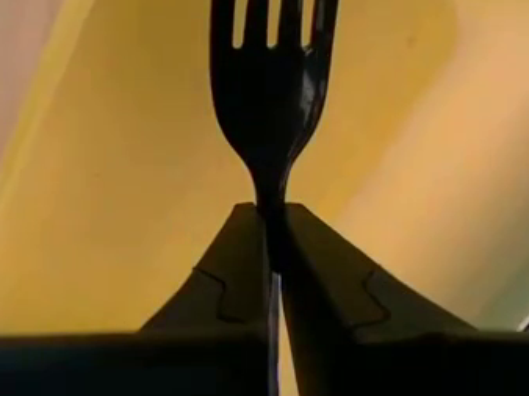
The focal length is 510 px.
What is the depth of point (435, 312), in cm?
6.3
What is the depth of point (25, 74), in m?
0.133
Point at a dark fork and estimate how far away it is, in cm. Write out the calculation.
Position in the image: (266, 79)
Opposite edges: (210, 36), (330, 49)
Apparent size = √((330 - 210)² + (49 - 36)²) = 121 px
True size ≈ 2.2 cm
Distance = focal length · true size / apparent size = 510 · 2.2 / 121 = 9.3 cm
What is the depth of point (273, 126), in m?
0.097
